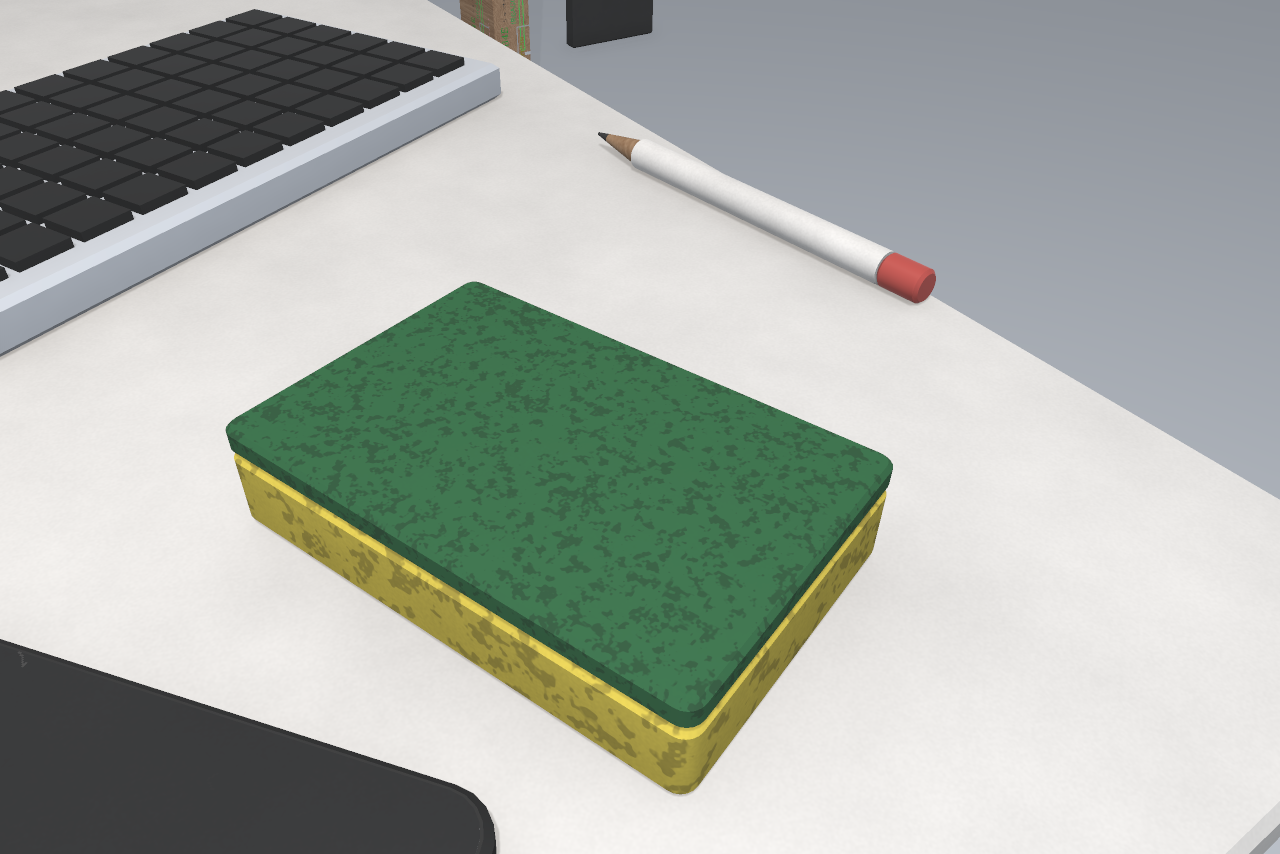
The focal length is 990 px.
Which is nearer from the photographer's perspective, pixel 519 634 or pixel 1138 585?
pixel 519 634

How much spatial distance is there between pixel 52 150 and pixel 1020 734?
1.030 ft

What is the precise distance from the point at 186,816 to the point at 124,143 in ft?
0.789

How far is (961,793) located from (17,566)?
18.1 centimetres

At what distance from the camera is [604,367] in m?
0.209

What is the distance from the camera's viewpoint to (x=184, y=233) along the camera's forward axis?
11.16 inches

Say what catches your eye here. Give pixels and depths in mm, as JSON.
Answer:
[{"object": "sponge", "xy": [570, 517], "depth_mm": 173}]

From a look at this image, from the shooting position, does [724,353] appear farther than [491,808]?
Yes

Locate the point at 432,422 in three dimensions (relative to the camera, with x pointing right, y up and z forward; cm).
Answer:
(-4.1, 0.1, 19.3)

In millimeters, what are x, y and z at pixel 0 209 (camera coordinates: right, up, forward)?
(-182, 62, 281)

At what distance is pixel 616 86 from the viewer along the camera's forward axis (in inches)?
91.58

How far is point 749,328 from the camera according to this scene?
0.268 meters

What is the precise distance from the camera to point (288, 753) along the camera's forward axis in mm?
155

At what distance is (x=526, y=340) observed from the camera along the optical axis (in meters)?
0.216

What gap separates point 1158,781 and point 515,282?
198mm

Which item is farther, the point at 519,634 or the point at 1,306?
the point at 1,306

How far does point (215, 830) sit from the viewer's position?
0.475 ft

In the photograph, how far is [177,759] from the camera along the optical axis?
0.153 m
